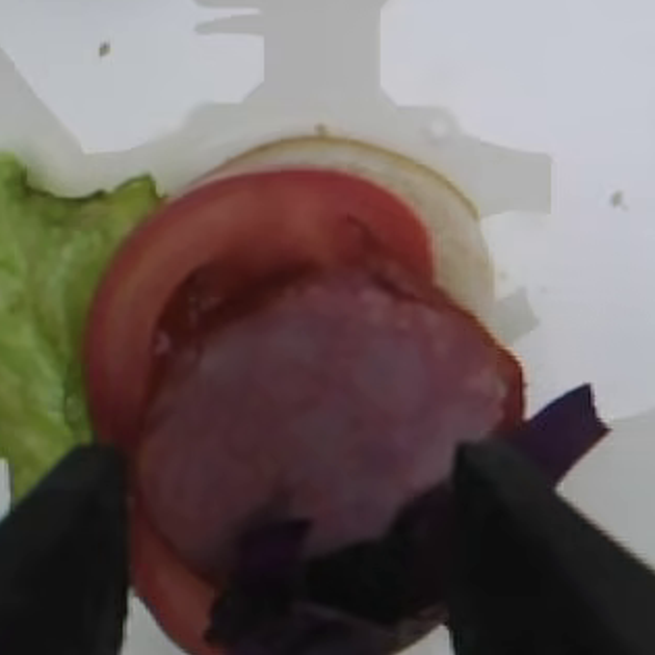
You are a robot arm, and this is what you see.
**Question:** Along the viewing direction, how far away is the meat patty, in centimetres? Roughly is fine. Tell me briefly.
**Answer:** The depth of the meat patty is 16 centimeters.

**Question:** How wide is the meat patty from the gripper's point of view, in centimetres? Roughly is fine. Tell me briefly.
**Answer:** From the image, the width of the meat patty is estimated at 6 centimeters.

